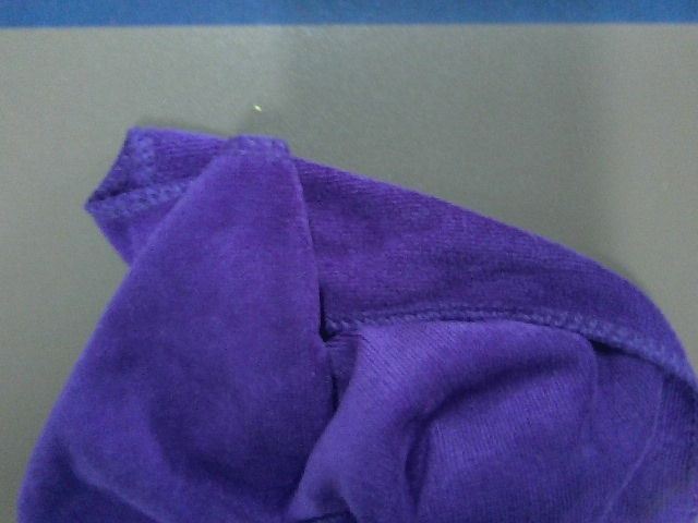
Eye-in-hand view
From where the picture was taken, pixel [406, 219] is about 15.0 centimetres away.
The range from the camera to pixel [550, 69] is 15.3 centimetres.
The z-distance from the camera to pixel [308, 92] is 15.2 centimetres.
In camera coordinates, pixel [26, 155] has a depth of 15.1 centimetres.
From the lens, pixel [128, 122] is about 15.1 centimetres away.
